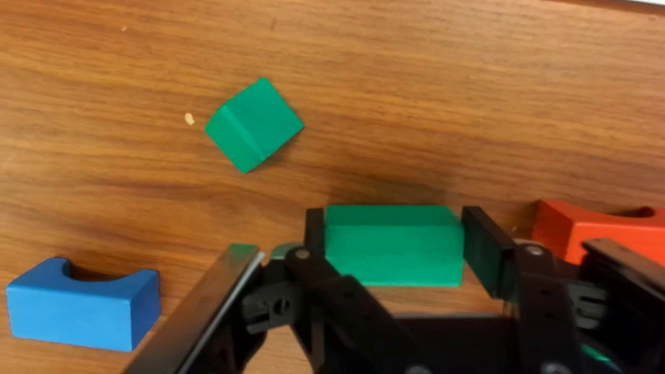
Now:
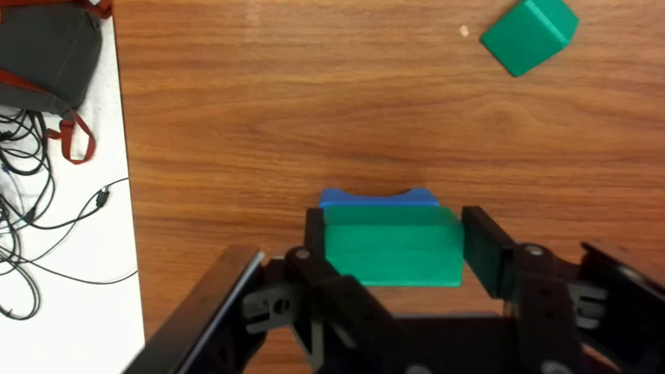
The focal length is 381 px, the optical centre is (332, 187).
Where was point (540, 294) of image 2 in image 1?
on the gripper
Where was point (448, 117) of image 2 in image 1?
[176, 204]
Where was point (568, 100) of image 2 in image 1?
[297, 203]
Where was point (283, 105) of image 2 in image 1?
[3, 169]
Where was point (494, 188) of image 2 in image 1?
hidden
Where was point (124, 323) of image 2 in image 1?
hidden
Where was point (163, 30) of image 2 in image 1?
out of view
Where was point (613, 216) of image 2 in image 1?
hidden
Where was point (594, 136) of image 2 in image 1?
hidden
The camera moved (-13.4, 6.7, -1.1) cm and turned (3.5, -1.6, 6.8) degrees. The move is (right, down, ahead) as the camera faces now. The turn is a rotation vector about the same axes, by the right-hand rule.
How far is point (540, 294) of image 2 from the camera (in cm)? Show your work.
Match in image 1: it moves with the camera, so can't triangulate
Depth ≈ 9.4 cm
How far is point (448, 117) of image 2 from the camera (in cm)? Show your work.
Match in image 1: (176, 204)
Lens distortion: small
Without the rotation = (176, 204) rotated by (-3.5, 1.6, -6.8) degrees = (192, 245)
Disparity in x = 192 - 448 = -256 px
Pixels from centre = 192 - 332 = -140 px
Depth = (focal length × move right - pixels from centre × move ahead) / disparity = (381 × (-13.4) - (-140) × (-1.1)) / (-256) = (-5105.4 - 154) / (-256) = -5259.4 / (-256) = 20.5 cm
